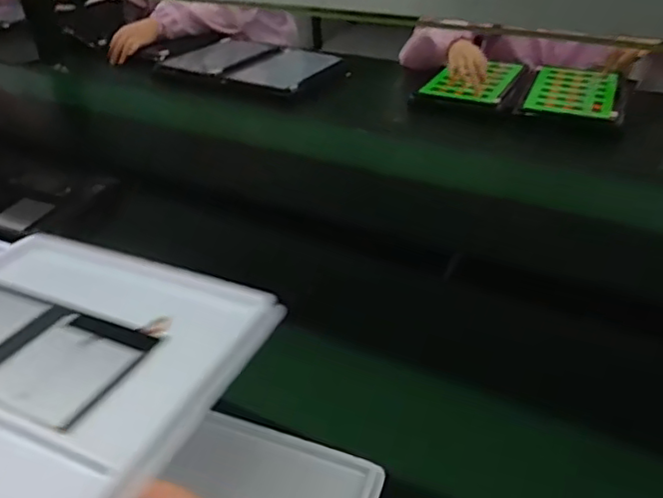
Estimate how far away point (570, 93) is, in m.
1.103
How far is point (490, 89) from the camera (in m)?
1.177
